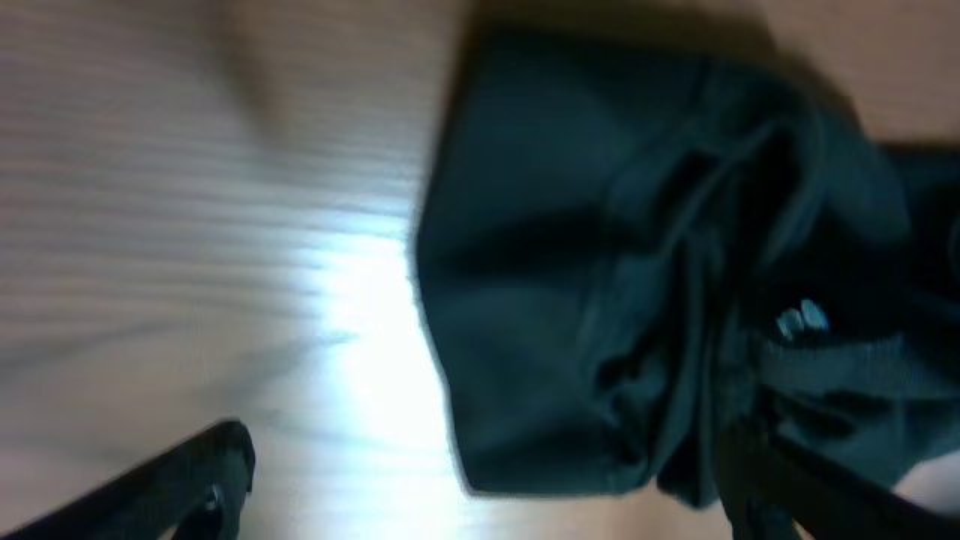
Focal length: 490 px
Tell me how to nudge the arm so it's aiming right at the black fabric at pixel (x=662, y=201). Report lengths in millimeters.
66 to the right, 17 up
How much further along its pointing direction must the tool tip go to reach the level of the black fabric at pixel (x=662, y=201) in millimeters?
98
